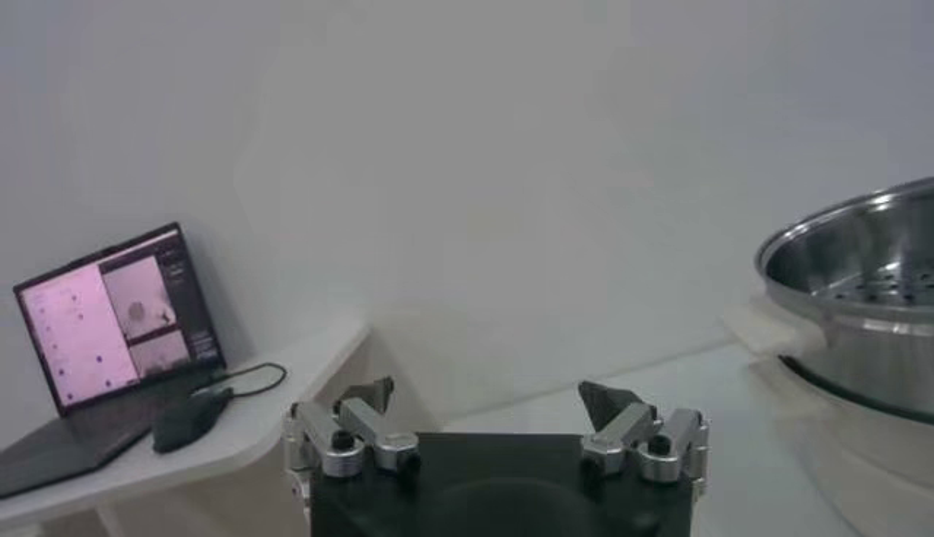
From this vantage point, how far off is the mouse (centimetres)?
=> 53.6 cm
Figure out the length of the mouse. I need it in centimetres.
=> 10.5 cm
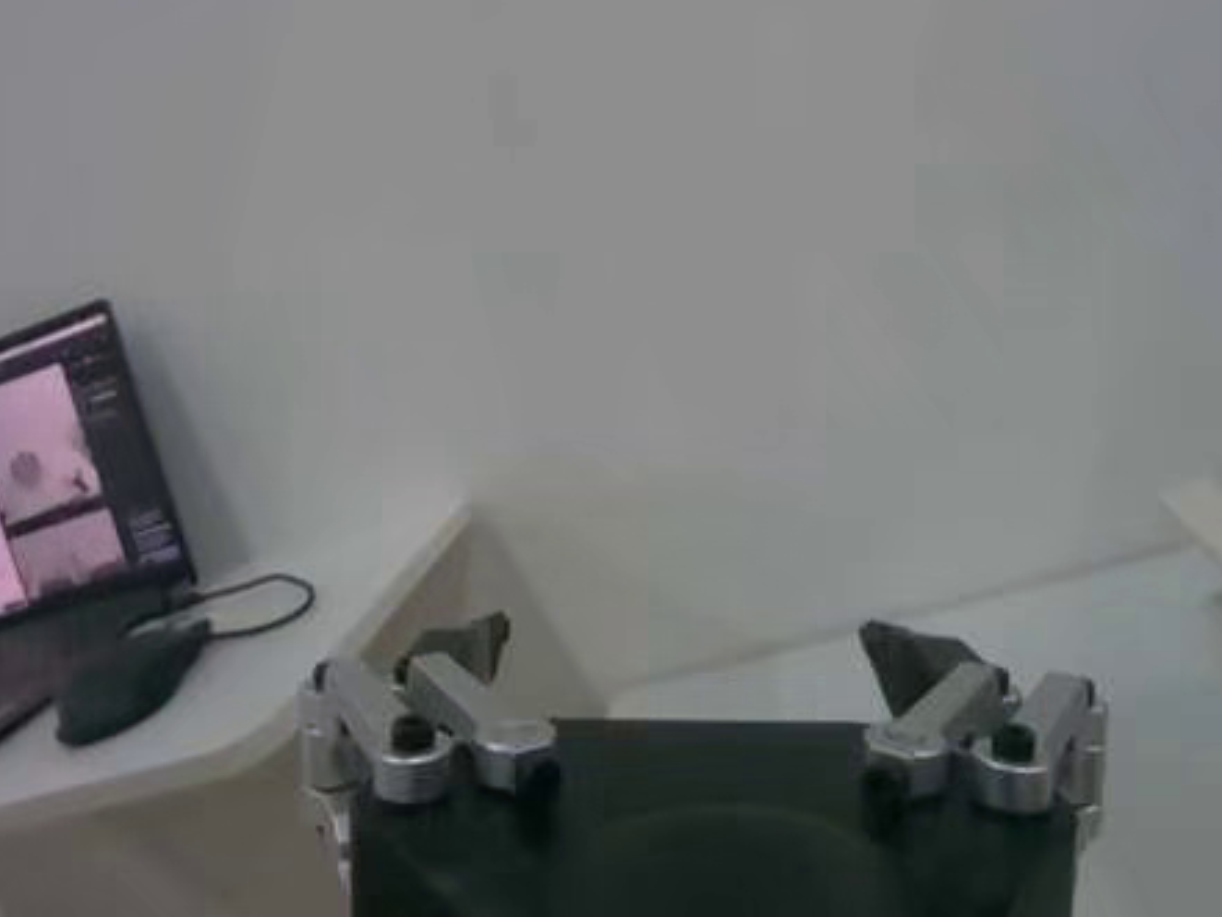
From this vantage point, how far off is the mouse (centimetres)?
=> 52.8 cm
